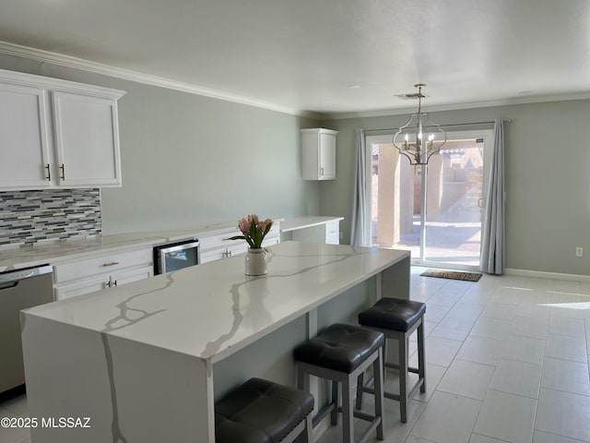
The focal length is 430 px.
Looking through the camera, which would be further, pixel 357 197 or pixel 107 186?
pixel 357 197

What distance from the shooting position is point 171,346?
1340 mm

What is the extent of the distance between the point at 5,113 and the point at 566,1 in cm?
364

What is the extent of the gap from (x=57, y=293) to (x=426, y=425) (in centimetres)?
251

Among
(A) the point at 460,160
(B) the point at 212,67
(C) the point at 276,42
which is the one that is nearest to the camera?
(C) the point at 276,42

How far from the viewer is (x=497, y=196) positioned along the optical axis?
6.15 m

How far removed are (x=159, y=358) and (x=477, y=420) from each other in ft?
6.93

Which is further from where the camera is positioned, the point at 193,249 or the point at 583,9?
the point at 193,249

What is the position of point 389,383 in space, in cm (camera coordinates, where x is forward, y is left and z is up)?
(309, -67, -115)

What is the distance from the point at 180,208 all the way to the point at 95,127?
1.45 meters

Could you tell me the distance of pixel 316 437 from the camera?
2441 mm

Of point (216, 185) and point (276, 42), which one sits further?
point (216, 185)

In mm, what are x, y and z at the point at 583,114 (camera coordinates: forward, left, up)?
(5652, -3762, 1391)

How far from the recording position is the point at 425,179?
6945mm

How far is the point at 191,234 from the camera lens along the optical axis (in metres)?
4.05

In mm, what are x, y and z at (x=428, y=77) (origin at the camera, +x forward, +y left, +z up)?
(4500, -1385, 1500)

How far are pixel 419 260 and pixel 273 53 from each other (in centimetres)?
459

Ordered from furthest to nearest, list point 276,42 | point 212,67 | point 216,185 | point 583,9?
1. point 216,185
2. point 212,67
3. point 276,42
4. point 583,9

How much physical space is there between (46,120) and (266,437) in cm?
287

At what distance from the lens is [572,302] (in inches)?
194

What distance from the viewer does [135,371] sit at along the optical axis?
139 centimetres

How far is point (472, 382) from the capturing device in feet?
10.1

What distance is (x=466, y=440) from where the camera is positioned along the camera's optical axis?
239 centimetres
